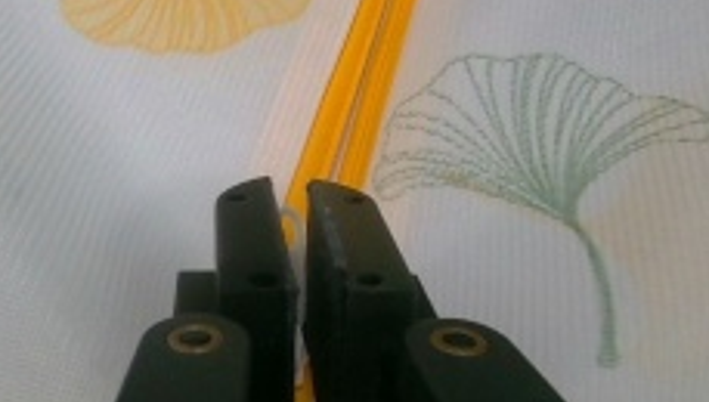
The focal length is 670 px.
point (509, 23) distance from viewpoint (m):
0.150
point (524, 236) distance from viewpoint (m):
0.128
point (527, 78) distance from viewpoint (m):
0.145
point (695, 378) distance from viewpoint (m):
0.127
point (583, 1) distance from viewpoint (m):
0.158
